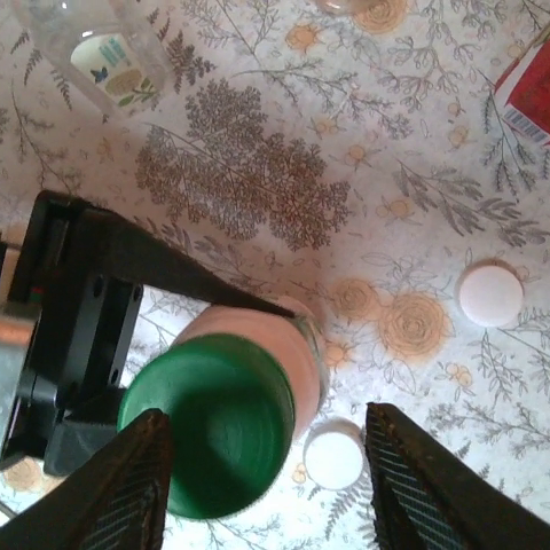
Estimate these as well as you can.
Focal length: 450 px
Q1. Which way, right or left in the camera's view, would the white bottle cap seen at <490, 291> move if kicked on the side turned away from the green cap seen at <222, 390>?
A1. Left

Q2. Suppose the frame were flipped horizontally; would the white bottle cap seen at <490, 291> then be leftward of the green cap seen at <222, 390>?
A2. Yes

Q3. With y growing downward, would a filter keeping objects whose y is greater than the y of the white bottle cap seen at <490, 291> keep the green cap seen at <222, 390>?
A3. Yes

